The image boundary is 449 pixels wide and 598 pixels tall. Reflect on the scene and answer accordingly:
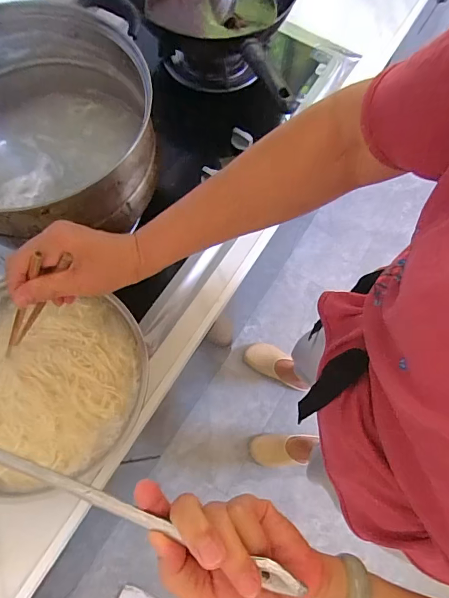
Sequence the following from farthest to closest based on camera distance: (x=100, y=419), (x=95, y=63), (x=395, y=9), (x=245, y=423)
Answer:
(x=245, y=423), (x=395, y=9), (x=95, y=63), (x=100, y=419)

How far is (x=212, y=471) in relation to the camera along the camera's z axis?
121.7 centimetres

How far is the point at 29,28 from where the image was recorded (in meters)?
0.59

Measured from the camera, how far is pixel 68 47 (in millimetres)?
610

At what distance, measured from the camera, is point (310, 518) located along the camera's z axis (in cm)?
118.1

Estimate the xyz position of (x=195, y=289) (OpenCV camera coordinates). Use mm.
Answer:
(-47, -9, 659)

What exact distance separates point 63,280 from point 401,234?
1.35m

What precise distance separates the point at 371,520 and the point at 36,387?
1.395 ft

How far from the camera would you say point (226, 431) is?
1253 mm

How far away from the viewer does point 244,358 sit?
4.344 feet

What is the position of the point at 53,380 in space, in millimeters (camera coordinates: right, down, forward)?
(-220, 111, 519)

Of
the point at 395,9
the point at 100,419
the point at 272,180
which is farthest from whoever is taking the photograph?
the point at 395,9

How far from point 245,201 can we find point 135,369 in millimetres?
281

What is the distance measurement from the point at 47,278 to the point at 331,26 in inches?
31.53

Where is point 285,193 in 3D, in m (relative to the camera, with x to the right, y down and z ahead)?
(0.058, -0.095, 0.380)

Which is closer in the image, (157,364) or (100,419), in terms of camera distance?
(100,419)

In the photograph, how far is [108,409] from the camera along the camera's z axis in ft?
1.68

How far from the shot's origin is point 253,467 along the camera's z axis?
4.009 feet

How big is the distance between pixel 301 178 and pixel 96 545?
1.21 meters

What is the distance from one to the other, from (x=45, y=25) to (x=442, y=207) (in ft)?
1.93

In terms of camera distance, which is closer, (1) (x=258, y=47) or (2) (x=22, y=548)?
(2) (x=22, y=548)

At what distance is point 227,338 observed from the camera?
135.3 centimetres

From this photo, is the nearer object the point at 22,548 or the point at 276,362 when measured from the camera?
the point at 22,548
